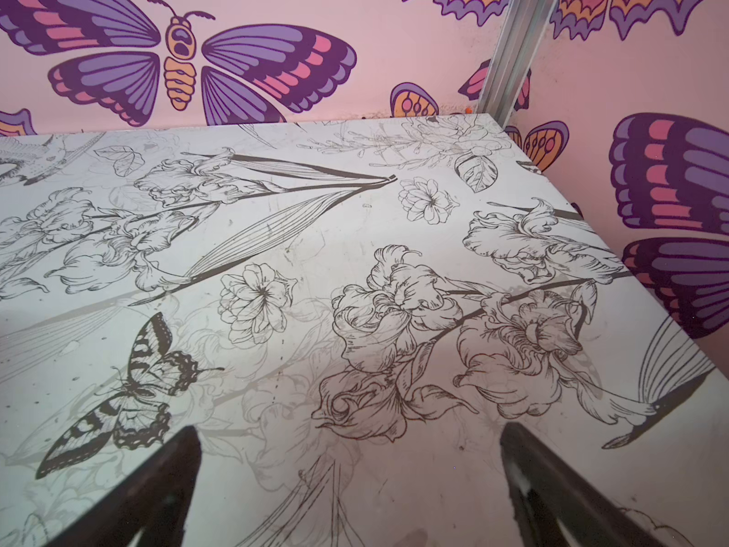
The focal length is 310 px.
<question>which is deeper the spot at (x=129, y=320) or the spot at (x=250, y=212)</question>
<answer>spot at (x=250, y=212)</answer>
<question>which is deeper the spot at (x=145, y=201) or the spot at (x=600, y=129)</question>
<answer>spot at (x=600, y=129)</answer>
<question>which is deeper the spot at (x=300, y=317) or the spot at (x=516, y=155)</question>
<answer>spot at (x=516, y=155)</answer>
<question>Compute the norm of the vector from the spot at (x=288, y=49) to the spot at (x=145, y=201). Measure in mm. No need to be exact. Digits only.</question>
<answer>231</answer>
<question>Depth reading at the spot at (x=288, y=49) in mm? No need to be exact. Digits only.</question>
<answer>356</answer>
